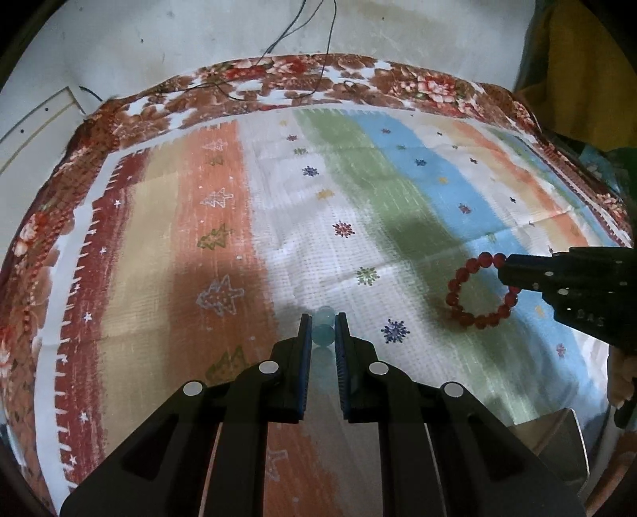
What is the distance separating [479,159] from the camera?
40.6 cm

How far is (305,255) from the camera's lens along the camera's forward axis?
0.752 ft

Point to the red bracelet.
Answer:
[477,290]

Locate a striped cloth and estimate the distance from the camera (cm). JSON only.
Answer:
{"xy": [358, 167], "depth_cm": 32.9}

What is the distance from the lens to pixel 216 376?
15.7 cm

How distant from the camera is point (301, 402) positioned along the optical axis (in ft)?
0.22

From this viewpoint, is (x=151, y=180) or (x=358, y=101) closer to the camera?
(x=151, y=180)

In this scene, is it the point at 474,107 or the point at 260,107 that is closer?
the point at 260,107

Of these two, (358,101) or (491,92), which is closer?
(358,101)

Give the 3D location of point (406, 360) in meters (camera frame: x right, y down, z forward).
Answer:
(0.066, 0.077, 0.175)

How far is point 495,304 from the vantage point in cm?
21.0

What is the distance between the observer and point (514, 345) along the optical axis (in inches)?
7.14

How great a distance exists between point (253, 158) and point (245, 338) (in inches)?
10.27

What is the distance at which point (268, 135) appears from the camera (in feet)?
1.23

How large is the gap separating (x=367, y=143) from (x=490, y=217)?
9.22 inches

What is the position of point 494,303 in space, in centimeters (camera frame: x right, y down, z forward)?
(18.2, 4.3, 21.0)

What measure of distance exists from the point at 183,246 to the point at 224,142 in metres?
0.23

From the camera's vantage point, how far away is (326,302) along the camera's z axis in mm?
202

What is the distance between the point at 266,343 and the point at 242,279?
0.06 metres
